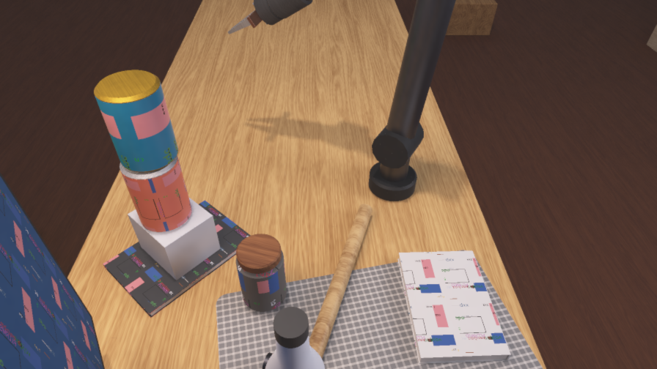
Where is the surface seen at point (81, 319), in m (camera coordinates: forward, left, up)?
(0.471, 0.264, -0.145)

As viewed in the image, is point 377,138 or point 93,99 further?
point 93,99

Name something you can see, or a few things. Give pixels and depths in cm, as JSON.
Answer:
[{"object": "jar", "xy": [261, 272], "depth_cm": 58.0}, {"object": "can", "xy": [137, 119], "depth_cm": 51.3}, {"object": "box", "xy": [180, 241], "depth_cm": 63.7}, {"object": "book", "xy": [450, 308], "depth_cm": 63.3}]

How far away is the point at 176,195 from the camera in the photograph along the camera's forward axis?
608mm

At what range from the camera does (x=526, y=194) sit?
1840 millimetres

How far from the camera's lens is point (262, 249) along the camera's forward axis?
23.42 inches

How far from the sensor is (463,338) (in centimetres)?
59.9

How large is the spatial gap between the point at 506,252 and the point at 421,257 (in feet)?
3.421

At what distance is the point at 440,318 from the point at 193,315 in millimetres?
354

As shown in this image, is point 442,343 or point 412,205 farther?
point 412,205

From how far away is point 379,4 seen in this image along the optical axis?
1.571 m

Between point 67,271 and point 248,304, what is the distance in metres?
1.184

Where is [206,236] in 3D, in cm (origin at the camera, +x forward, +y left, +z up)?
(67.7, 18.7, -8.0)

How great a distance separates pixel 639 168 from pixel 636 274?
0.663 meters

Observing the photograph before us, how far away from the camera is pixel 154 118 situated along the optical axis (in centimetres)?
52.6

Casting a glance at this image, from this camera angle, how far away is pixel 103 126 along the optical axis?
2162 millimetres

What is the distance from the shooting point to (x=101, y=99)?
0.498m

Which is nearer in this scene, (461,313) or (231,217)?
(461,313)
